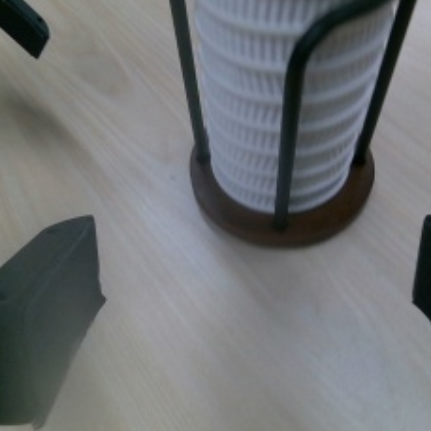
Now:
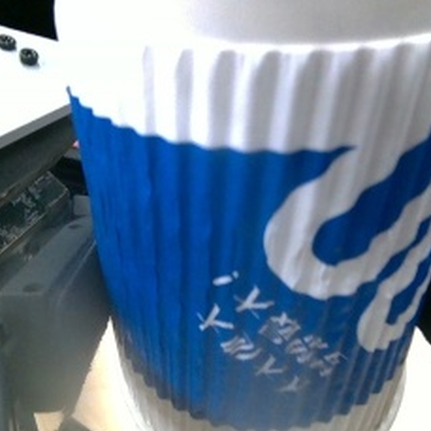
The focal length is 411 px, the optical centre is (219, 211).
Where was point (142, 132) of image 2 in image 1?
out of view
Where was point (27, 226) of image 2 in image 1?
out of view
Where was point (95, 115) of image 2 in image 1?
out of view
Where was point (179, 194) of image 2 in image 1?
out of view
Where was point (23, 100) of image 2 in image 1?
out of view
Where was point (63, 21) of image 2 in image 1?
out of view
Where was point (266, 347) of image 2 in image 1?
out of view
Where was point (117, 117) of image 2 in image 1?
out of view
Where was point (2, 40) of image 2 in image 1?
out of view
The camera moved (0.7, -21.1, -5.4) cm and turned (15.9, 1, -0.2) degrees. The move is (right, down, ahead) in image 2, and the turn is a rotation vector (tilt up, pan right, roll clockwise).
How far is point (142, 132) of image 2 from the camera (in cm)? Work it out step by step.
Match in image 1: out of view, so can't triangulate
Depth by eye ≈ 5.1 cm
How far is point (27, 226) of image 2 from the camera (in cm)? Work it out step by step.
Match in image 1: out of view, so can't triangulate
Depth by eye ≈ 13.5 cm
